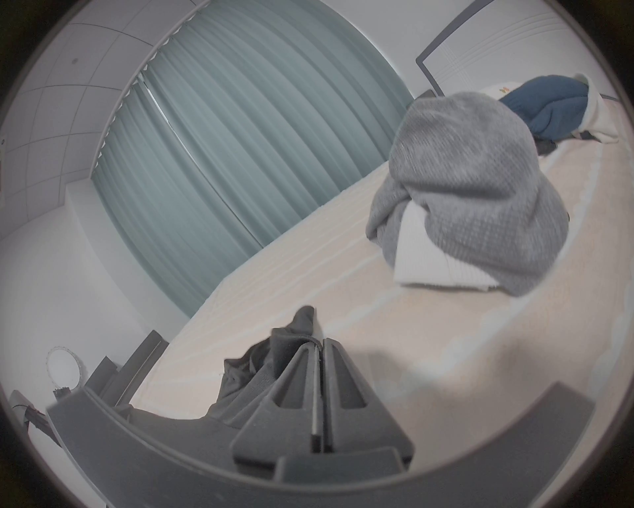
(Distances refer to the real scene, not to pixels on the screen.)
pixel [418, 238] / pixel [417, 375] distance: 4 inches
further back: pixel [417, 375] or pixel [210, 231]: pixel [210, 231]
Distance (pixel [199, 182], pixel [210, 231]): 17 inches
